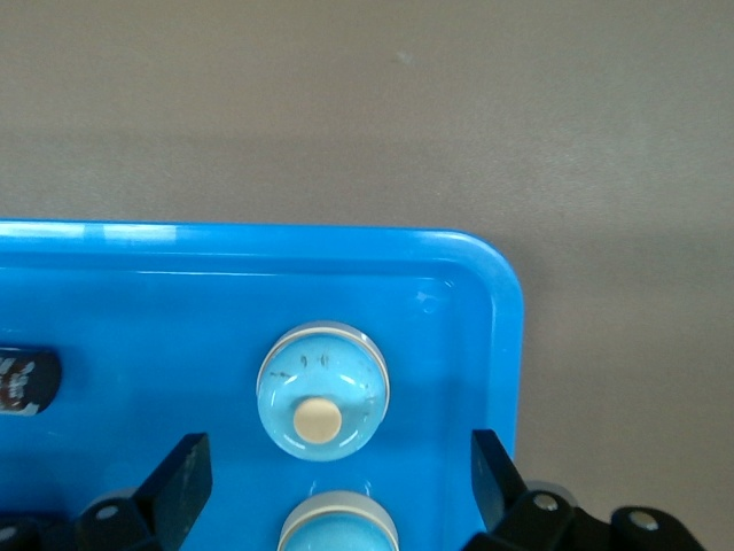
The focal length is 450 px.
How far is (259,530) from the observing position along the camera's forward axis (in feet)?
0.772

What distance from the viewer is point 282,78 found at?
210mm

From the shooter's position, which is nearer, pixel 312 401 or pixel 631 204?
pixel 312 401

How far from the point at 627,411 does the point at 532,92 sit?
6.75 inches

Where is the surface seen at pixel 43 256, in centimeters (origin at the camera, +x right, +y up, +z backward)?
(-15.1, 1.0, -20.3)

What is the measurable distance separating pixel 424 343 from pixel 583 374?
0.086m

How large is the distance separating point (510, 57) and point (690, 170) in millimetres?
106

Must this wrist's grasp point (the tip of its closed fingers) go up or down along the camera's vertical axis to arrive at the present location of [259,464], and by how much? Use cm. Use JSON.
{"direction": "down", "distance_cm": 3.8}

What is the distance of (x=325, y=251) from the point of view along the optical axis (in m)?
0.187

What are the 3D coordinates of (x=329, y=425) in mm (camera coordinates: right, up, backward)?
(-17, -62, -187)

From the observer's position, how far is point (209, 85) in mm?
209

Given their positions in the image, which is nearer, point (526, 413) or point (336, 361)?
point (336, 361)

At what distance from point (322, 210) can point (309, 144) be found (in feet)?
0.106

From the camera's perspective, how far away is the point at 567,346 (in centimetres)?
22.8

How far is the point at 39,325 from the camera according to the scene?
219mm

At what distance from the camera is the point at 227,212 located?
0.711ft

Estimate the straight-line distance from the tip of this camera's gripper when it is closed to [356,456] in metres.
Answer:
0.074

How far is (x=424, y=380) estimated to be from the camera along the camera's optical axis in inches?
8.84

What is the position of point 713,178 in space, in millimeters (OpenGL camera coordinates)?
(172, 49, -219)

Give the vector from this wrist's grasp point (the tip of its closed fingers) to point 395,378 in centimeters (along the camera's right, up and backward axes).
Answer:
(2.4, 0.9, -6.1)

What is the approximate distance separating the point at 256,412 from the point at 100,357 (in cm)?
8.3

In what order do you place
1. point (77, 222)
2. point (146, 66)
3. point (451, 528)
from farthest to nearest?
point (451, 528), point (146, 66), point (77, 222)

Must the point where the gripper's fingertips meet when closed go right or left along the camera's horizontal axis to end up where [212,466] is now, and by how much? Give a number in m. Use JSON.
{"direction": "left", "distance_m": 0.071}

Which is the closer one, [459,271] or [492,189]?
[459,271]

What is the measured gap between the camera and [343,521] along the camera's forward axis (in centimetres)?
21.6

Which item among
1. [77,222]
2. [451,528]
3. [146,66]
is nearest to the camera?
[77,222]

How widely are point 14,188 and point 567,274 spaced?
0.904ft
